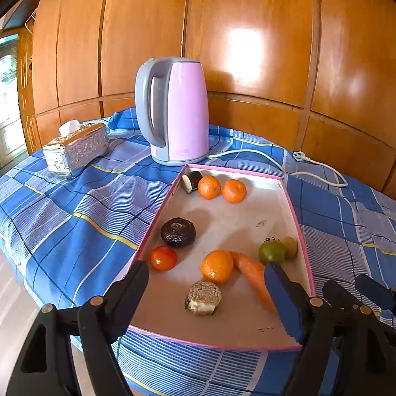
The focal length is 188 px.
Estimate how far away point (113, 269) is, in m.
0.196
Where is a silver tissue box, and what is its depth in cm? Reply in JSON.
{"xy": [76, 149], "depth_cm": 36.2}
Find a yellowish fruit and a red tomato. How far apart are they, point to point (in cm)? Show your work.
Yellowish fruit: at (290, 247), depth ≈ 21.4 cm
Red tomato: at (163, 258), depth ≈ 19.2 cm
Gap across the image ≈ 15.1 cm
Depth gap = 21.4 - 19.2 = 2.2 cm
Distance = √(gap across the image² + depth gap²) = √(15.1² + 2.2²) = 15.3 cm
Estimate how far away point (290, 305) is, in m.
0.073
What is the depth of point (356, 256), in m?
0.237
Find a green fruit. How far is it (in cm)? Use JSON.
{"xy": [272, 252], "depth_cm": 20.1}
